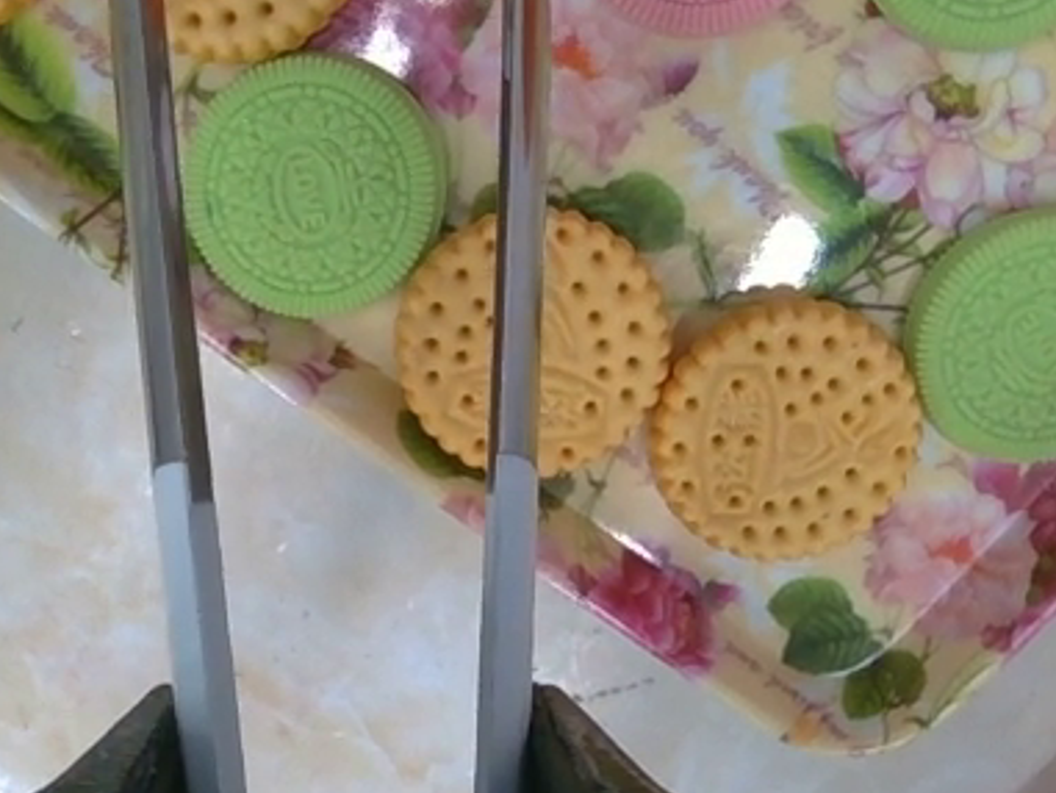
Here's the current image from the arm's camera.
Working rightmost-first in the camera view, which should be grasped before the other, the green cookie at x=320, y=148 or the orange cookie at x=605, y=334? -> the orange cookie
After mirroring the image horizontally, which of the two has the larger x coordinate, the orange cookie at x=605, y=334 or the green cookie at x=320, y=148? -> the green cookie
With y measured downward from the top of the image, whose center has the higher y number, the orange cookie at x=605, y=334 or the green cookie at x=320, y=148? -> the orange cookie
